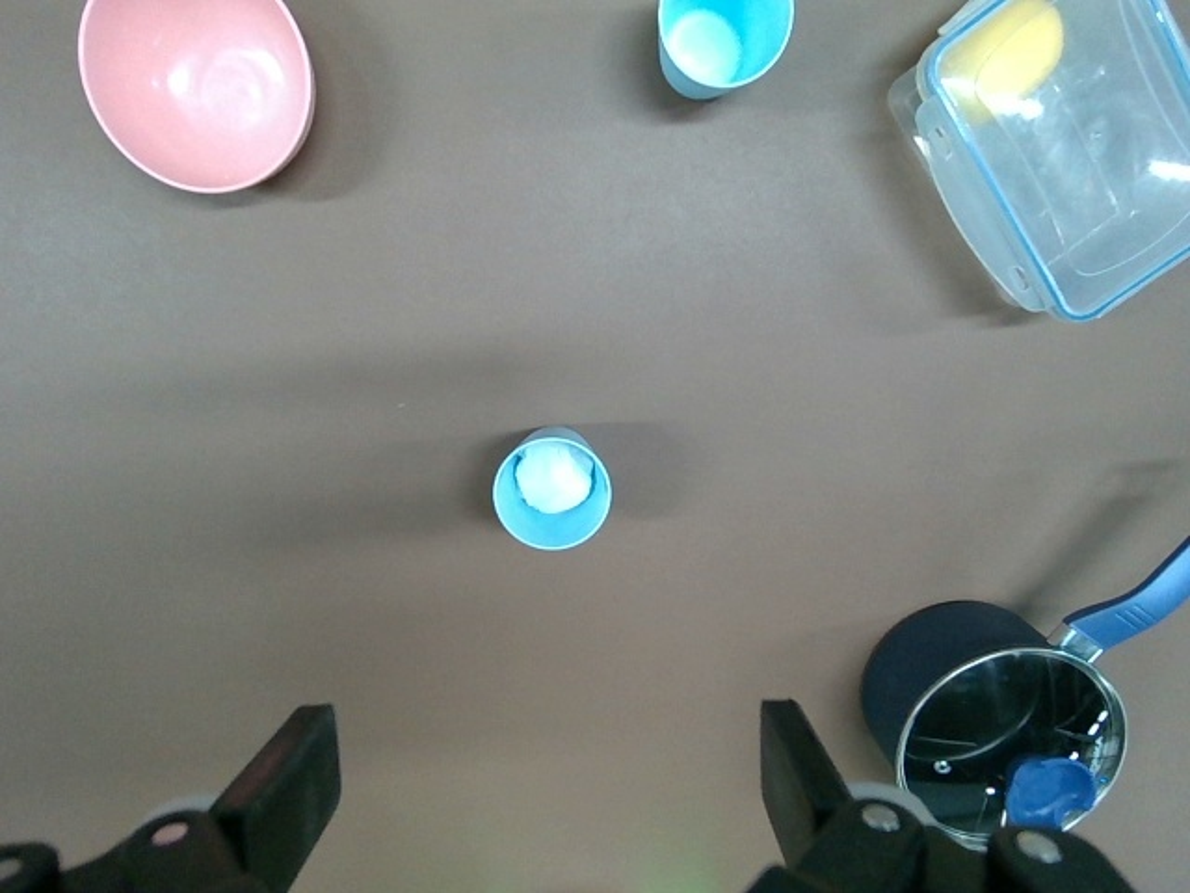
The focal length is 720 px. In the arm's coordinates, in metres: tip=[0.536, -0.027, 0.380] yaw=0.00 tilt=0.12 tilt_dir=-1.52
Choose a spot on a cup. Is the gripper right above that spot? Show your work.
Cup: pixel (560, 531)
Spot straight below the gripper: (576, 406)
Offset right in the image ~ -0.012 m
Offset up in the image ~ -0.077 m
Image right, in the arm's axes = (cos(yaw), sin(yaw)) = (cos(0.00), sin(0.00)) = (1.000, 0.000)
Image up, in the arm's axes = (-sin(yaw), cos(yaw)) = (0.000, 1.000)
Move = offset right * image right + offset up * image up = -0.012 * (1.000, 0.000) + (-0.077) * (0.000, 1.000) = (-0.012, -0.077) m
Goal = tip + move = (0.536, -0.027) + (-0.012, -0.077) = (0.524, -0.104) m
Length of the move = sqrt((-0.012)**2 + (-0.077)**2) = 0.078 m
Lined up (within 0.02 m)? 0.078 >= 0.02, so no
